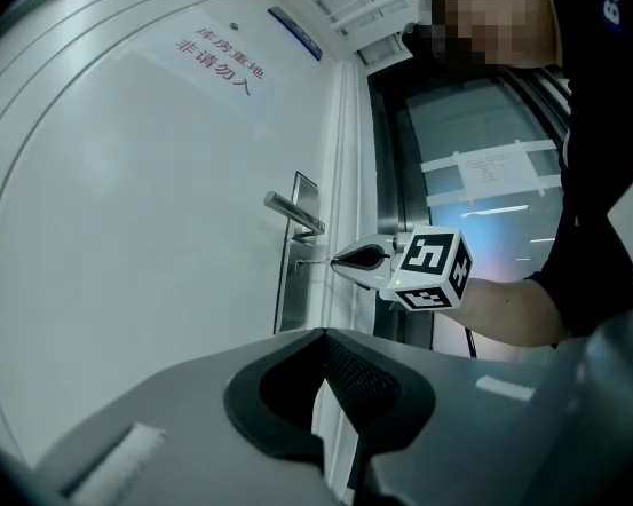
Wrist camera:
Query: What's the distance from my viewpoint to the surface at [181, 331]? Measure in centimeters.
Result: 18.3
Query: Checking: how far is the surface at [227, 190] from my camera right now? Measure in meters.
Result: 0.244
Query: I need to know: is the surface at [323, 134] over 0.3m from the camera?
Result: yes
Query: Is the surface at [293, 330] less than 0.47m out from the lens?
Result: yes
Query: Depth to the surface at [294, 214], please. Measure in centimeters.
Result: 26.7
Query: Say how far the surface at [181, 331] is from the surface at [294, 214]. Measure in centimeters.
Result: 23.1
